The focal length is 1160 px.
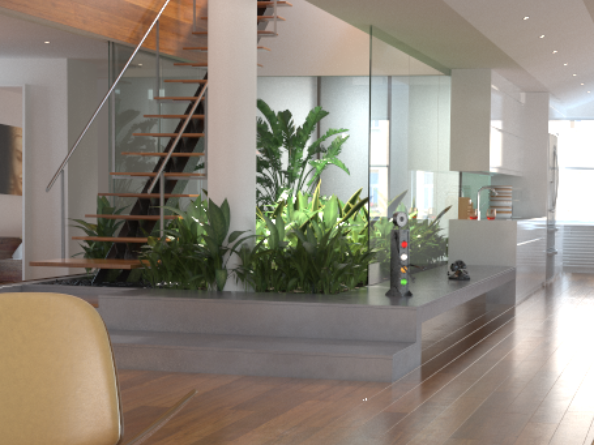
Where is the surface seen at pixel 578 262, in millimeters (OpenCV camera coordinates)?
(3892, 553, 15703)

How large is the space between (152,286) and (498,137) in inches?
176

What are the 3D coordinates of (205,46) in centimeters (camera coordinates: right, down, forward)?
(-87, -170, 1149)

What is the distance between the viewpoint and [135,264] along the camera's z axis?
324 inches

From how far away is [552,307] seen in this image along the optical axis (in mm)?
10758

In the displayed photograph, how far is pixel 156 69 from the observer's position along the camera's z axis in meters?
10.7

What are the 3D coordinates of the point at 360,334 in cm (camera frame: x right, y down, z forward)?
(39, 68, 704)

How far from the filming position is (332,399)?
583 cm

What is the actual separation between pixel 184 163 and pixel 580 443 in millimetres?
5481

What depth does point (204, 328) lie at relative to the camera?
7.37m

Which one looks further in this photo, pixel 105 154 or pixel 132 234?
pixel 105 154

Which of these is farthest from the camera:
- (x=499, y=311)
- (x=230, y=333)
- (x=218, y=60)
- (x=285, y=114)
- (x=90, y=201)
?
(x=90, y=201)

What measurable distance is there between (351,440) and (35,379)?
1846 millimetres

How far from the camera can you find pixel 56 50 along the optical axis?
446 inches

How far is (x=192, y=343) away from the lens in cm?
686

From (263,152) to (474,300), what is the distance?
258 cm

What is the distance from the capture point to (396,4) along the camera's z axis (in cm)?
753

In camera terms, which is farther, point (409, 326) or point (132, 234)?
point (132, 234)

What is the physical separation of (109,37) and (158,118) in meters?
0.84

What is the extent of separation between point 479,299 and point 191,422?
233 inches

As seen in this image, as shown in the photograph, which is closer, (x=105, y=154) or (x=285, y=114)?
(x=285, y=114)

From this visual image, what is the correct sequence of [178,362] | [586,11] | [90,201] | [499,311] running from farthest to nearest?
[90,201] → [499,311] → [586,11] → [178,362]

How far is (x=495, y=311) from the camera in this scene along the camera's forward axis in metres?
10.4
